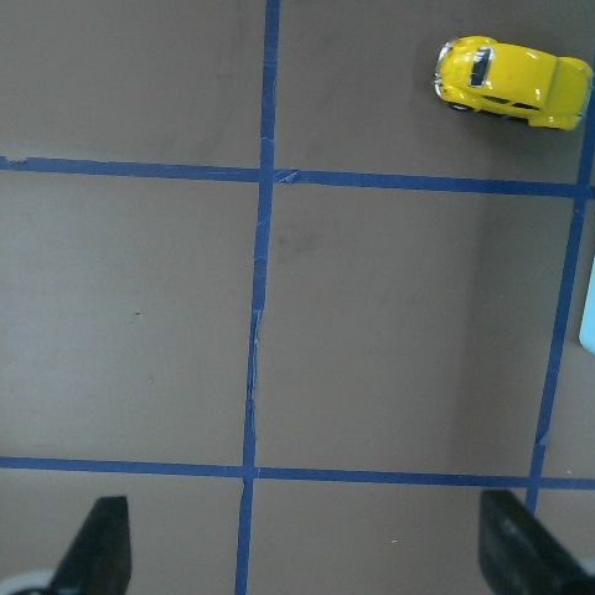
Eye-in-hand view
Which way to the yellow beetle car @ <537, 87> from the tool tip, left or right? To line up with the yellow beetle car @ <537, 87>, the gripper must shift right.
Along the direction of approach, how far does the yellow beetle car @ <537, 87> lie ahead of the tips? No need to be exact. The remaining forward travel before the fingers are even with the yellow beetle car @ <537, 87> is 9 inches.
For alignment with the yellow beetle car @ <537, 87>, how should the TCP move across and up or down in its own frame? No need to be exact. The alignment correction needed for the yellow beetle car @ <537, 87> in the gripper's own frame is 7 inches to the right and 7 inches up.
